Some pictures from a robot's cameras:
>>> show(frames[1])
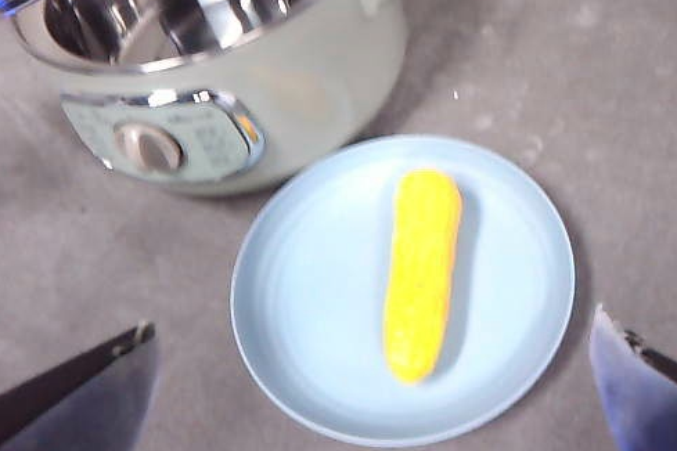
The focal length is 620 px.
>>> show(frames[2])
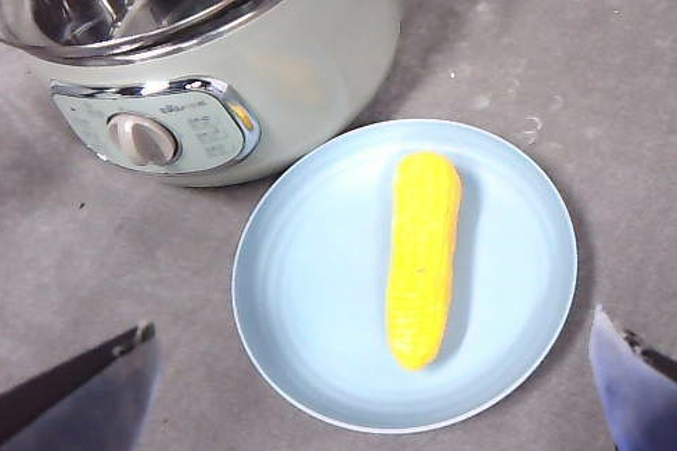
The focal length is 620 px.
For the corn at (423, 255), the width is 3.5 centimetres.
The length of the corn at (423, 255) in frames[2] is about 12.9 centimetres.
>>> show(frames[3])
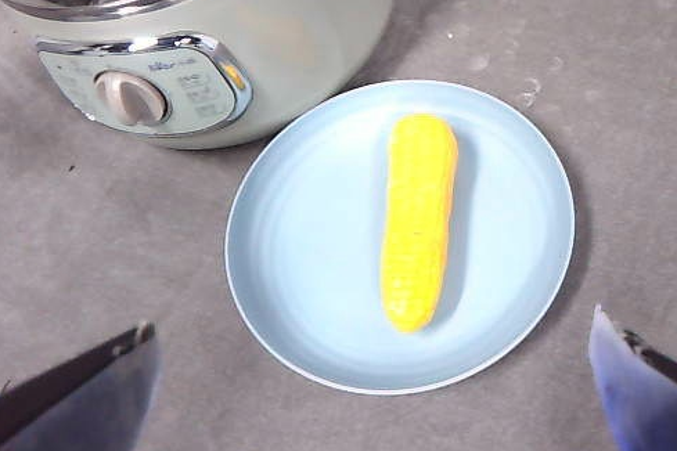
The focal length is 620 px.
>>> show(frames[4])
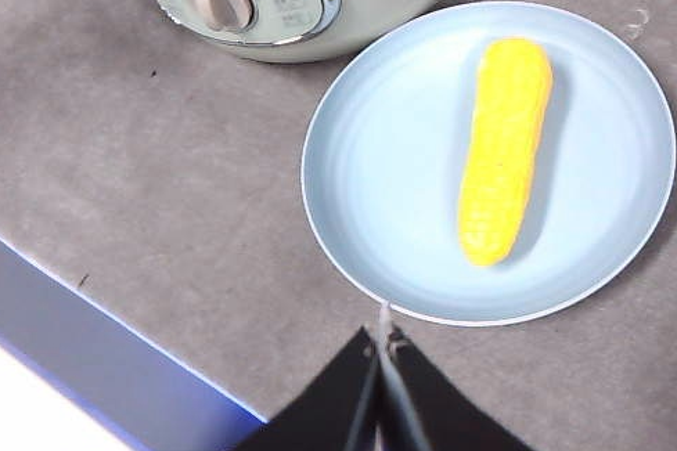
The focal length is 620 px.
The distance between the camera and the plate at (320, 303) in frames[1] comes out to 38.0 centimetres.
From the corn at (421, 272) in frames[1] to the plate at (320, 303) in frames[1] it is 7.2 centimetres.
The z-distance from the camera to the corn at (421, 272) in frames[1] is 34.7 centimetres.
